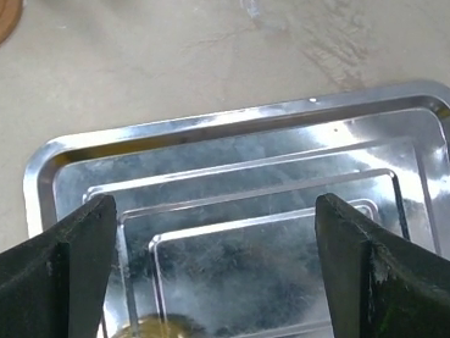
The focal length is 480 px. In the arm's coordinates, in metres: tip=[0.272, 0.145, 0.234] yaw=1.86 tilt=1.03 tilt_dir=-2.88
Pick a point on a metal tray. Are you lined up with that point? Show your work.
Metal tray: pixel (215, 190)
Going straight down, the gripper lands at: (205, 211)
Error right in the picture ≈ 0.007 m
Error up in the picture ≈ 0.017 m
Picture right, in the arm's axes = (cos(yaw), sin(yaw)) = (cos(1.86), sin(1.86)) = (-0.285, 0.958)
Picture up, in the arm's axes = (-sin(yaw), cos(yaw)) = (-0.958, -0.285)
Move = error right × picture right + error up × picture up = 0.007 × (-0.285, 0.958) + 0.017 × (-0.958, -0.285) = (-0.018, 0.002) m
Target = tip + move = (0.272, 0.145) + (-0.018, 0.002) = (0.254, 0.147) m
Distance to move = √((-0.018)² + 0.002²) = 0.018 m
Lined up (within 0.02 m)? 0.018 < 0.02, so yes
